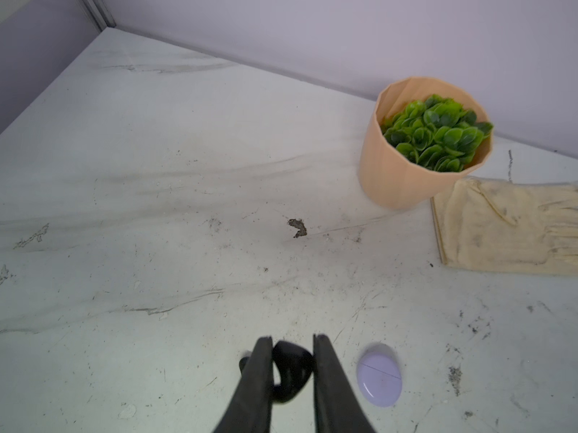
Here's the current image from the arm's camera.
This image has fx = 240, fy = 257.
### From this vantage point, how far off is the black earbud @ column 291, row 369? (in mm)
The black earbud @ column 291, row 369 sits about 96 millimetres away.

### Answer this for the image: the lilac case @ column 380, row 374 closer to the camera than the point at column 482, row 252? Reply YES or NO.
YES

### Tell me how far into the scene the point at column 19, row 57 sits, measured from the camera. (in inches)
16.7 inches or so.

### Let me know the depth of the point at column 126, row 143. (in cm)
Looks like 40.7 centimetres.

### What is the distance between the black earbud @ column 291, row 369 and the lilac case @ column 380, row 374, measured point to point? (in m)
Straight line: 0.232 metres.

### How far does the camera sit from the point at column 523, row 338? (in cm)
The camera is 31.0 centimetres from the point at column 523, row 338.

